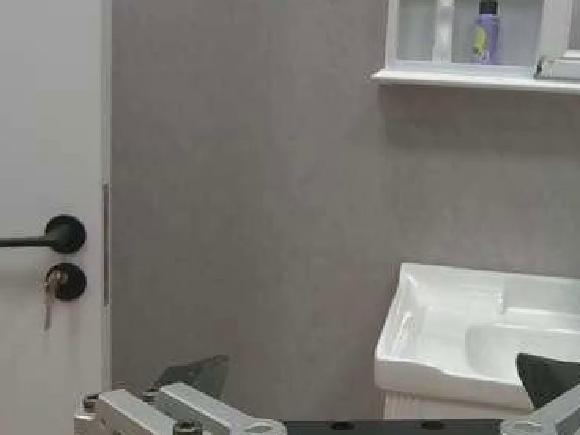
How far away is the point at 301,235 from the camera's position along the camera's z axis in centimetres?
29.9

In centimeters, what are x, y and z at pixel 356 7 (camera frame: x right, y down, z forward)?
(3.1, -9.6, 28.0)

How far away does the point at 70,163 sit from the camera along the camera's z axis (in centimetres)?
25.6

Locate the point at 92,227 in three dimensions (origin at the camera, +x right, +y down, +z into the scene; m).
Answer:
(-0.077, 0.004, 0.250)

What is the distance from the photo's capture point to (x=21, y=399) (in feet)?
0.872

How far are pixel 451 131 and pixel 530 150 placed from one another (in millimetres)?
36

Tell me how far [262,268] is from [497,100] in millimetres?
136

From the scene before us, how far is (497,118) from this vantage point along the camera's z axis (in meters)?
0.272

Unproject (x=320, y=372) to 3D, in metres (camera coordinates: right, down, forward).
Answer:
(0.016, 0.078, 0.307)

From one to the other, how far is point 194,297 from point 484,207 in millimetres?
150

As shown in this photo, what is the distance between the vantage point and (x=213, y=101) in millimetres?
301

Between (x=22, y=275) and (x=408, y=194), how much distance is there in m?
0.169

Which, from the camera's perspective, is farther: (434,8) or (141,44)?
(141,44)

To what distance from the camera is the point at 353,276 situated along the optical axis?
0.296 meters

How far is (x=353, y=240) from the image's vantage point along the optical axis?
0.294 meters

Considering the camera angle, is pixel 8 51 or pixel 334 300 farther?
pixel 334 300

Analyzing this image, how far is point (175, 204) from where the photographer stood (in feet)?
1.027

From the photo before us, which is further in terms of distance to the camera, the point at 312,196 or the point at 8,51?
the point at 312,196

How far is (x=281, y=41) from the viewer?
0.950ft

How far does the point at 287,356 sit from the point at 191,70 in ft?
0.487
